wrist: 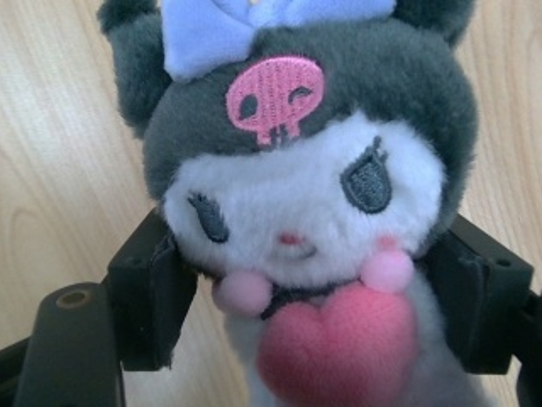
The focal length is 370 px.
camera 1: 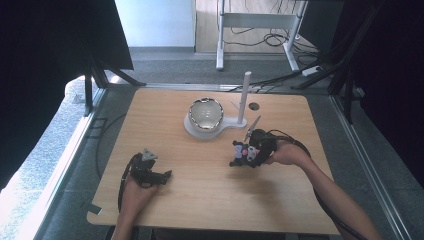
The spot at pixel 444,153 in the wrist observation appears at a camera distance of three inches.
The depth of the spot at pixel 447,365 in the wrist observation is three inches.
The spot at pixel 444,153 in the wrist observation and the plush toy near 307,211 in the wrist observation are one inch apart.
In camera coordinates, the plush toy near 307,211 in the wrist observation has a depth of three inches.
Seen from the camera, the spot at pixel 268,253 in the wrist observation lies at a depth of three inches.
